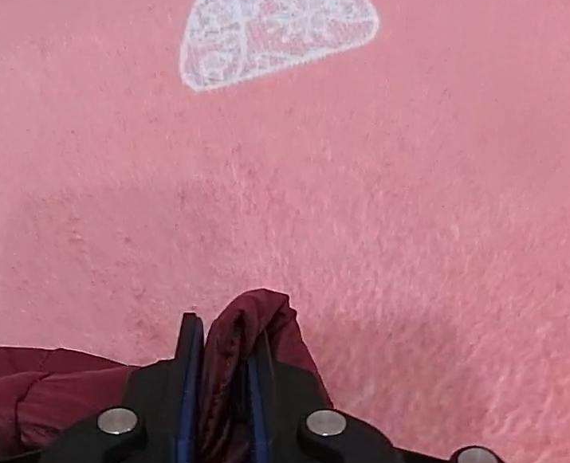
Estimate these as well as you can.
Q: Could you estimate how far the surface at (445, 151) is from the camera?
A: 0.179 metres
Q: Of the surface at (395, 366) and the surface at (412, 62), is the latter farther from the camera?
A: yes
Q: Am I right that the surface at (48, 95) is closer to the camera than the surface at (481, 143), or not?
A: no
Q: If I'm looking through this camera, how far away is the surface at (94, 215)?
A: 0.194 metres
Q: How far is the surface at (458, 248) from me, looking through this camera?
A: 0.156 metres
